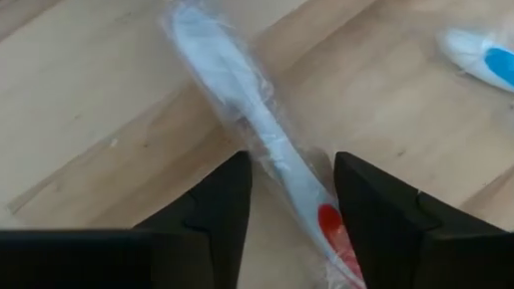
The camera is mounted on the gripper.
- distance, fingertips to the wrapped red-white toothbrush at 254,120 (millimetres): 23
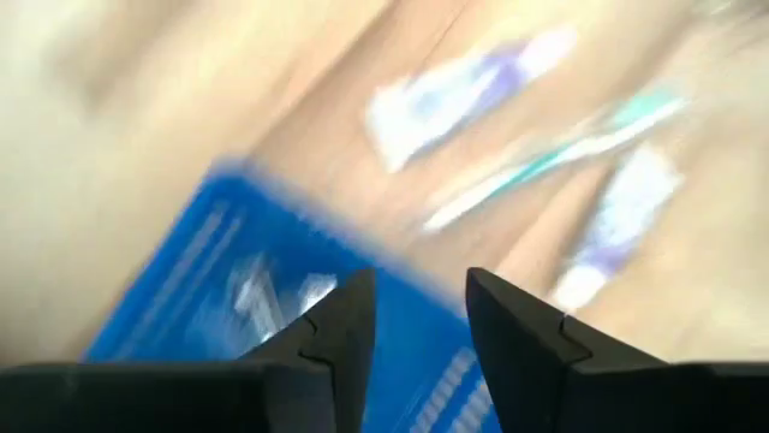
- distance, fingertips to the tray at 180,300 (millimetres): 135
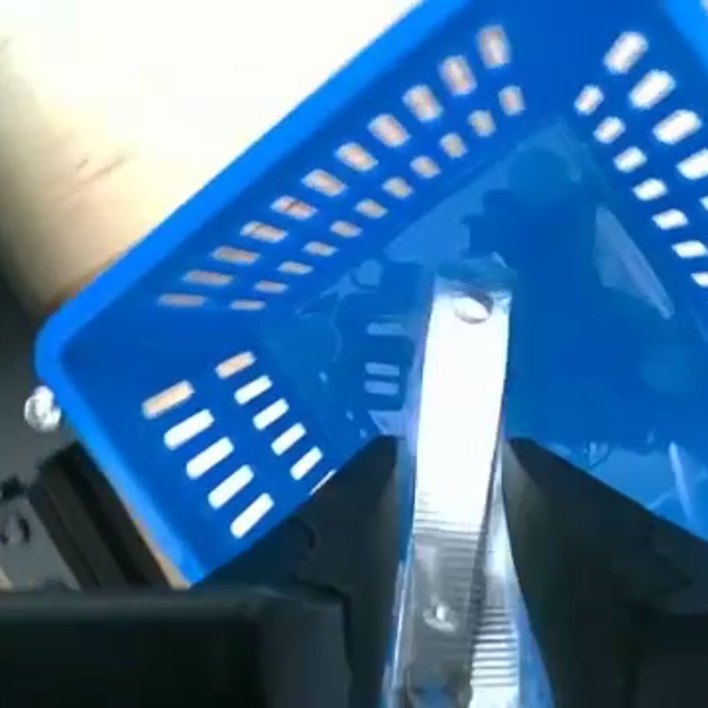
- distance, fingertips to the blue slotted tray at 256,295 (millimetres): 57
